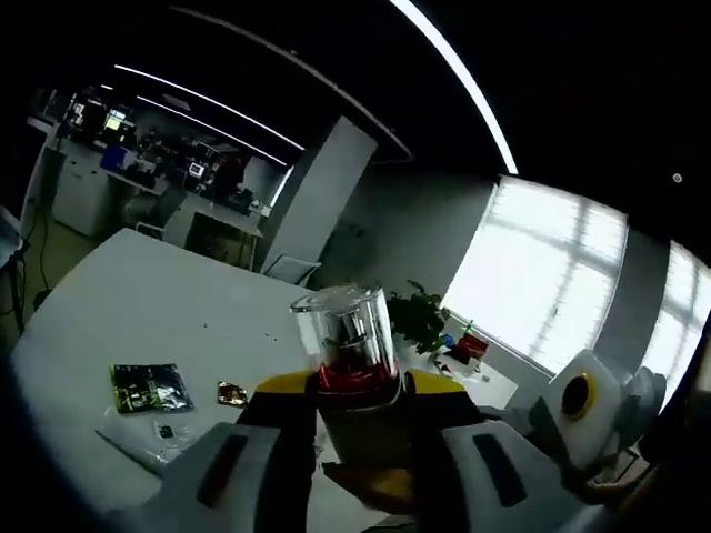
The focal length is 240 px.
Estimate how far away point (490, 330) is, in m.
2.133
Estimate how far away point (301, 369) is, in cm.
61.4
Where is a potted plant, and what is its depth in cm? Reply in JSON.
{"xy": [418, 317], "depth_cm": 100.6}
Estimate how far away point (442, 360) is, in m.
1.262
